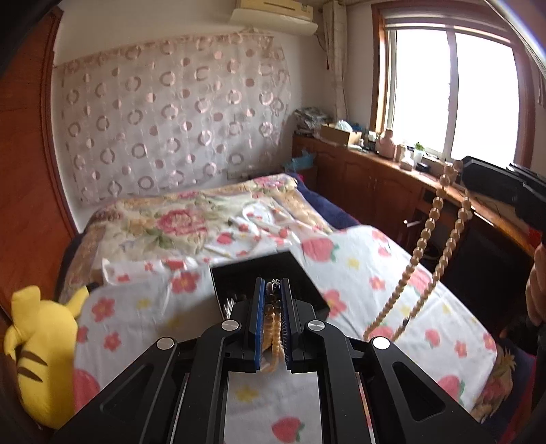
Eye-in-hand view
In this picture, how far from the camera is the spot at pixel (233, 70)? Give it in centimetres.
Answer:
150.3
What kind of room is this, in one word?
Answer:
Bedroom
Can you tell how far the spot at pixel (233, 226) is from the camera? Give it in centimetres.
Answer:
97.2
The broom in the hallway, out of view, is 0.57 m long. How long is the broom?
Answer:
0.57 m
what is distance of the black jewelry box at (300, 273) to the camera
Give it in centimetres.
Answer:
30.1
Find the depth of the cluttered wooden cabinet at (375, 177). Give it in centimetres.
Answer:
138.2
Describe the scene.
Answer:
A bedroom has a bed with floral bedding, and a surface with a flower-print cover in front of it holds an open black box. A black gripper on the right holds a string of beads, and a yellow plush toy sits on the left. A bright window is above a long wooden cabinet with various items on top.
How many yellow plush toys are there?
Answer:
Just one.
